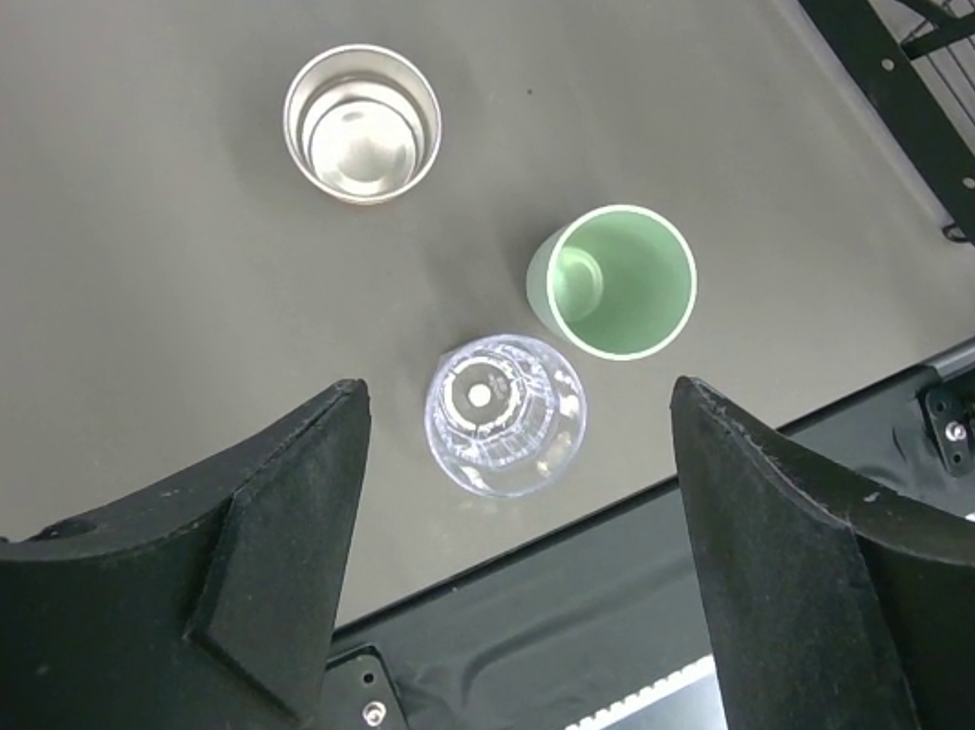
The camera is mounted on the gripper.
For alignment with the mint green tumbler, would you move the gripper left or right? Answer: right
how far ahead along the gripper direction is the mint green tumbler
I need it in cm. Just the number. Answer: 22.4
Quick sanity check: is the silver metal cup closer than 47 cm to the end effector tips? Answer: yep
